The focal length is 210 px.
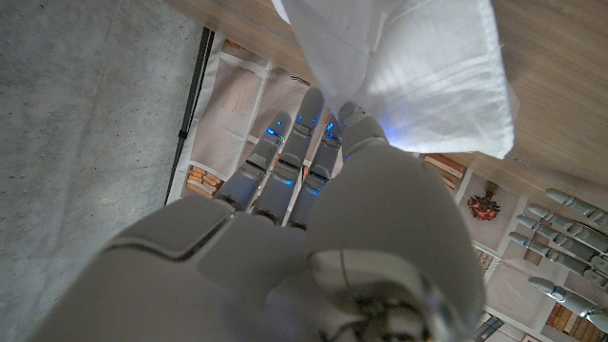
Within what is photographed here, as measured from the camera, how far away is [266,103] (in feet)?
2.14

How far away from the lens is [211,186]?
71.8cm

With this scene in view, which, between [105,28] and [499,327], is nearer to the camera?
[105,28]

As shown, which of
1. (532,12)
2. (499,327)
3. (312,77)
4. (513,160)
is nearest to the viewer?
(532,12)

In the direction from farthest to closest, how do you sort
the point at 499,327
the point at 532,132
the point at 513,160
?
the point at 499,327, the point at 513,160, the point at 532,132

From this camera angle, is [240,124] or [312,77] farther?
[240,124]

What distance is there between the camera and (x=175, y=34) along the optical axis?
612mm

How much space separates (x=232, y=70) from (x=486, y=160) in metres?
0.70

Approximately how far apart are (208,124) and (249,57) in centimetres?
23.4

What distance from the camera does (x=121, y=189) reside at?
70.3 centimetres

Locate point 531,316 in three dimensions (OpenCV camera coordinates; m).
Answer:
(0.732, 0.411, 0.667)

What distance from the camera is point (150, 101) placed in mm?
642

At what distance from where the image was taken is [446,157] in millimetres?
616

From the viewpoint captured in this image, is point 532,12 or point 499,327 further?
point 499,327

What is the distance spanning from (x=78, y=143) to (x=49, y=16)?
0.25 metres

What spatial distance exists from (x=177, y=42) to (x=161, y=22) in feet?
0.22

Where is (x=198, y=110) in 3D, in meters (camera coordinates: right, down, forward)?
(-0.330, -0.196, 0.681)

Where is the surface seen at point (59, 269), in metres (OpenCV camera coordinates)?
(-0.715, 0.256, 0.626)

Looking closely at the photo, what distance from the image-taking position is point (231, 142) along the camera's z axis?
0.68m

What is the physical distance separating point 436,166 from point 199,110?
29.55 inches

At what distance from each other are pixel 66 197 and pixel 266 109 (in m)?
0.57

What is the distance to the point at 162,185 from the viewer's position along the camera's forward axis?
77.6 centimetres

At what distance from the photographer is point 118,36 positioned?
0.49 meters
